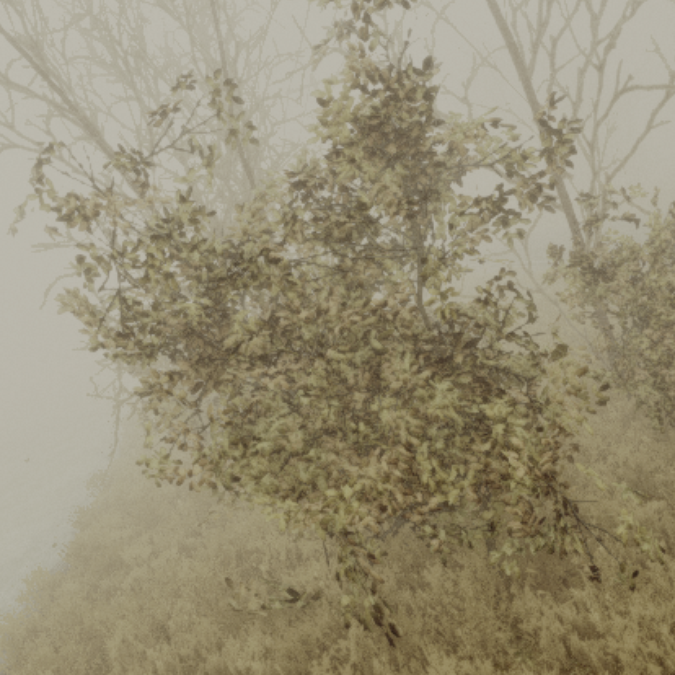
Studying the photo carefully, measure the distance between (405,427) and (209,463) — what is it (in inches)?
68.5

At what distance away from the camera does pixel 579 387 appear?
436 cm

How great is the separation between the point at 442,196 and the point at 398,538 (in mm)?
3782

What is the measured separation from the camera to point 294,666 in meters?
5.43

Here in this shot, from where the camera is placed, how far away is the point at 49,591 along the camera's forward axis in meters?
8.66

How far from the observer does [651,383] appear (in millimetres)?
6892

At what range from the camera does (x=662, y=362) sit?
7030 millimetres

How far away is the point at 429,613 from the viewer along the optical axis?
18.2ft

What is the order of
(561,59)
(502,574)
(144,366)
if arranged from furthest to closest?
(561,59) → (502,574) → (144,366)

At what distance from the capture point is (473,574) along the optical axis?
563cm

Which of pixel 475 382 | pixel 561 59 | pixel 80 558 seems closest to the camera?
pixel 475 382

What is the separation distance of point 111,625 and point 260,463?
3849mm

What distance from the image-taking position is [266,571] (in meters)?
7.62

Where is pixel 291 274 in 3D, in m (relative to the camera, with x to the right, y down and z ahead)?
(-0.39, -0.51, 4.12)

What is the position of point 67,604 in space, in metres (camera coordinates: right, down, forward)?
(-3.65, 3.55, 6.90)

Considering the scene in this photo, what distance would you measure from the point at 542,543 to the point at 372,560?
4.39 feet

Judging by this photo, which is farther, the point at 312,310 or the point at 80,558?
the point at 80,558

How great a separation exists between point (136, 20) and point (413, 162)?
26.0ft

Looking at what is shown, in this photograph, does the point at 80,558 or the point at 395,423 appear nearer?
the point at 395,423

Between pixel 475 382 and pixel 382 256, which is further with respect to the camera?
pixel 475 382

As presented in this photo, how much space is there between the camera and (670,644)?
447 centimetres
